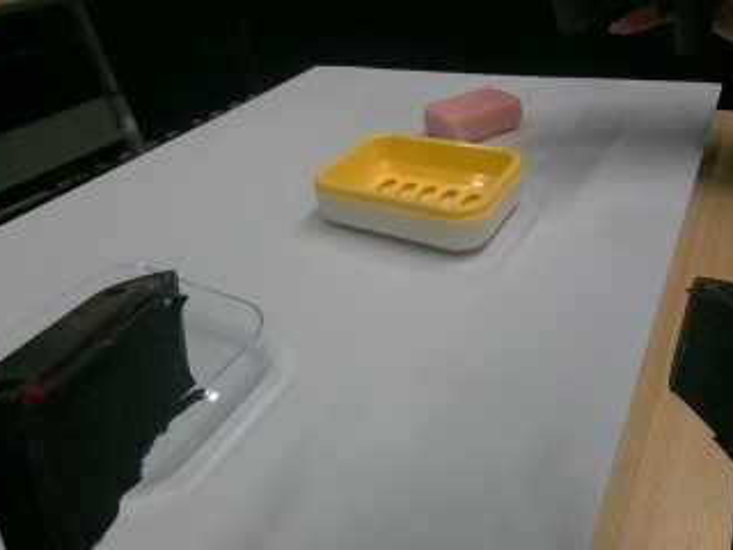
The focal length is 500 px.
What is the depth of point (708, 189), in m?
0.35
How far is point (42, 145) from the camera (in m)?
1.67
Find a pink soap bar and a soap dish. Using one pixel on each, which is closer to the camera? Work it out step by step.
Pink soap bar: at (475, 115), depth ≈ 43.1 cm
Soap dish: at (447, 179), depth ≈ 36.9 cm
Depths: 36.9 < 43.1
Answer: soap dish
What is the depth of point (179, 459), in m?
0.22
